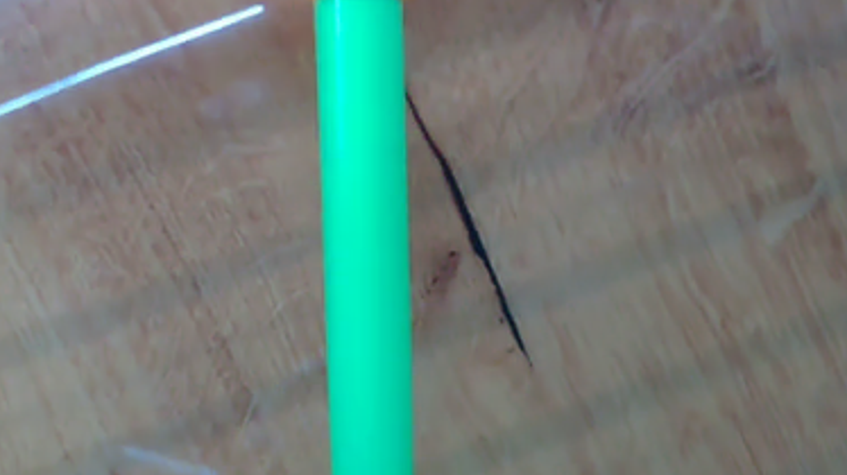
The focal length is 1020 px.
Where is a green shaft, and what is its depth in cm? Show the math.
Position in the image: (356, 14)
Edges: (327, 315), (409, 312)
Size in the image = sqrt((409 - 327)^2 + (315 - 312)^2) = 82 px
True size ≈ 1.1 cm
Distance from the camera = focal length * true size / size in the image = 1020 * 1.1 / 82 = 13.7 cm
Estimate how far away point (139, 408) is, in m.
0.30
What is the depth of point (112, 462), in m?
0.30
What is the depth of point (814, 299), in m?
0.31
